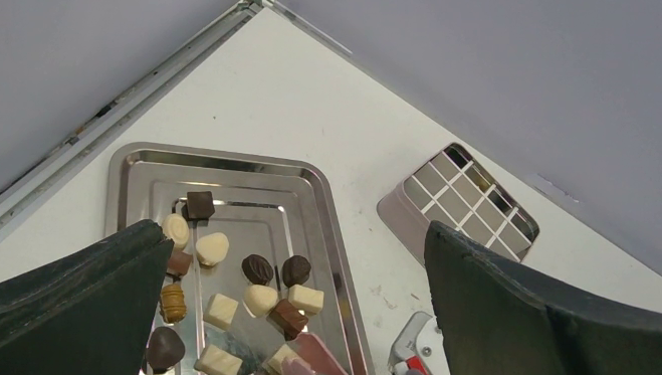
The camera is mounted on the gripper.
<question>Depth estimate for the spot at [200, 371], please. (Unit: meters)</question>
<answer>0.378 meters</answer>
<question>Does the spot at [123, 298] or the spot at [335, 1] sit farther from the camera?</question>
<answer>the spot at [335, 1]</answer>
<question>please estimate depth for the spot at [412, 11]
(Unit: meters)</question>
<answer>0.703 meters</answer>
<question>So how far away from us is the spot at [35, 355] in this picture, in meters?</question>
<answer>0.077 meters</answer>
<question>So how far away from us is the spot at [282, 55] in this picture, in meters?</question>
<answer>0.681 meters</answer>
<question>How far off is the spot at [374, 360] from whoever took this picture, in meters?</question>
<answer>0.467 meters</answer>
